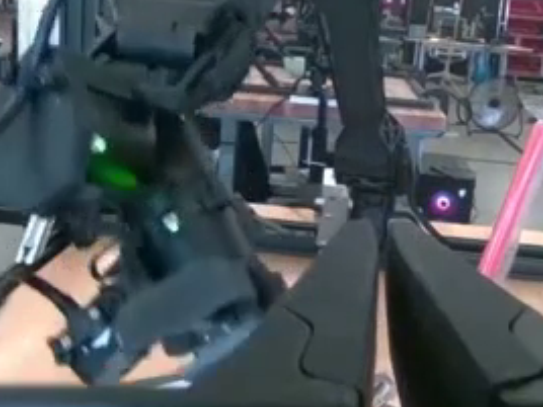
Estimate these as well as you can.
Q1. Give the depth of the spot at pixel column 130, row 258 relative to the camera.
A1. The camera sees the spot at pixel column 130, row 258 at a depth of 332mm.

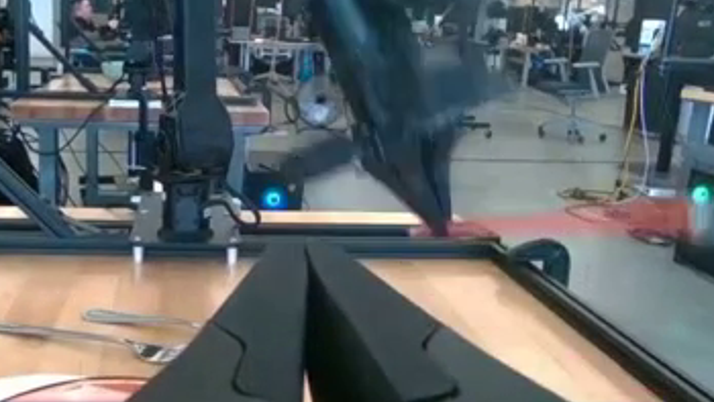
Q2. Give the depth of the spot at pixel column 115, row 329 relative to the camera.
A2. The camera sees the spot at pixel column 115, row 329 at a depth of 561mm.

